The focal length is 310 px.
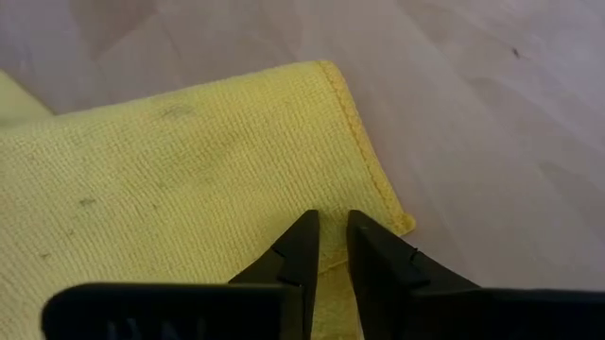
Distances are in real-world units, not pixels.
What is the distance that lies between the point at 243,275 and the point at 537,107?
11.1 cm

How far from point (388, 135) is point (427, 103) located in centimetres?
1.9

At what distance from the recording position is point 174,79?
14.9 centimetres

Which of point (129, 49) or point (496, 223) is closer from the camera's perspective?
point (496, 223)

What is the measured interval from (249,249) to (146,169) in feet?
0.157

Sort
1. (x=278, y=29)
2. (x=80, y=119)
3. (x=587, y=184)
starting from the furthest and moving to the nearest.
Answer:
(x=278, y=29), (x=80, y=119), (x=587, y=184)

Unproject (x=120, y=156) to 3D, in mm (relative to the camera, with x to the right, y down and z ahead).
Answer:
(-68, -6, 112)

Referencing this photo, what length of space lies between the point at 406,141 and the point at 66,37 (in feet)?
0.659

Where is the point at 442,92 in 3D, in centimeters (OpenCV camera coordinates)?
(5.2, -3.0, 11.4)

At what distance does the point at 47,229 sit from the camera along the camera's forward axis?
4.49 inches

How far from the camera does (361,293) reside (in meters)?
0.088

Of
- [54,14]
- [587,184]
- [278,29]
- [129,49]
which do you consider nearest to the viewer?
[587,184]

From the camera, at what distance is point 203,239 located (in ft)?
0.362

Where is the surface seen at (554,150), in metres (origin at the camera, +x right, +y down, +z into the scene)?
(0.083, -0.007, 0.100)

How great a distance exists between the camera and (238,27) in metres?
0.145

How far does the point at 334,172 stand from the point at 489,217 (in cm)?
5.4

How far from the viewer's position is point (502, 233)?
0.327 ft

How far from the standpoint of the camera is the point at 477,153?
10.6cm

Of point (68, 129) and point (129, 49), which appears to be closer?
point (68, 129)

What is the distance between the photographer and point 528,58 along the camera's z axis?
0.355 feet

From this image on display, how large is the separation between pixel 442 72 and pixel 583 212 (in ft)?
0.213

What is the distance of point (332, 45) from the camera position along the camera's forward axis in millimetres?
130
